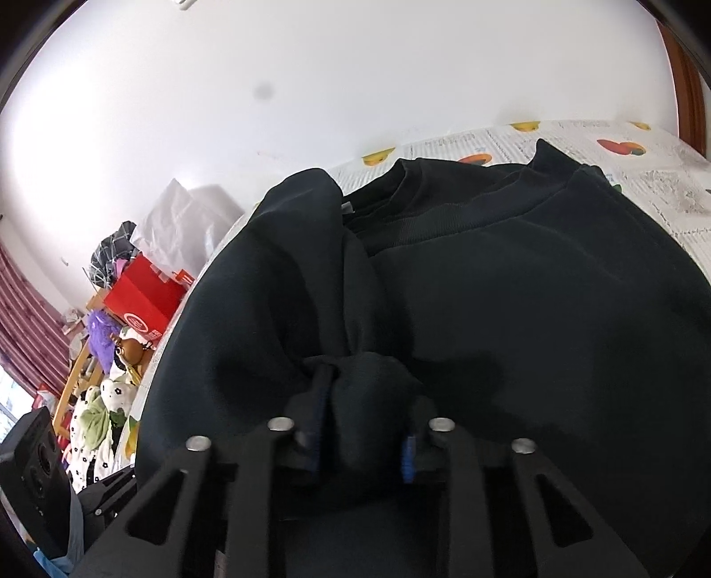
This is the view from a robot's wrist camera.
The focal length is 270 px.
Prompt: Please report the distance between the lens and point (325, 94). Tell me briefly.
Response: Depth: 338 mm.

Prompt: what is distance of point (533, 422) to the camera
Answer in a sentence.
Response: It's 89 mm away.

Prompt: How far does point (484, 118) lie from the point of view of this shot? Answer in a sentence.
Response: It's roughly 318 mm from the lens.

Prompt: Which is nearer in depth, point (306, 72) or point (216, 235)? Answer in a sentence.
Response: It's point (306, 72).

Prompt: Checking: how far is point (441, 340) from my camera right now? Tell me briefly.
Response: Roughly 133 mm.

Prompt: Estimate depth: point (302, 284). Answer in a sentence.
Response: That's 151 mm.

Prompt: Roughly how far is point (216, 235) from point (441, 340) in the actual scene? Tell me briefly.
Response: Close to 545 mm.

